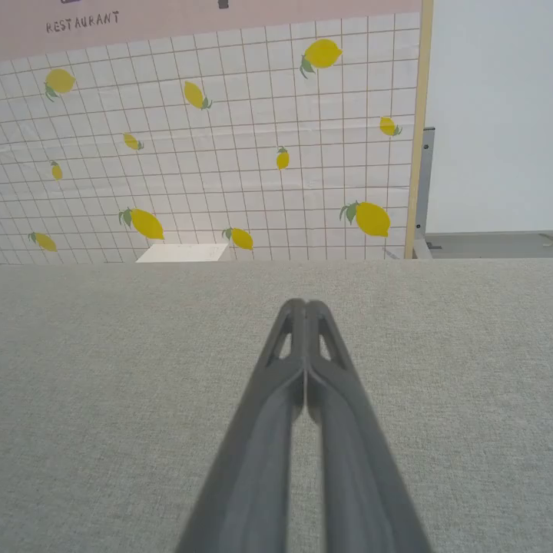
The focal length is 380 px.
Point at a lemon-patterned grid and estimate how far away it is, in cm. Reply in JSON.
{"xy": [227, 133], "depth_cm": 86.1}
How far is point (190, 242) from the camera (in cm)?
103.0
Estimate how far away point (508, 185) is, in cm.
98.5
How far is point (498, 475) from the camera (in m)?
0.199
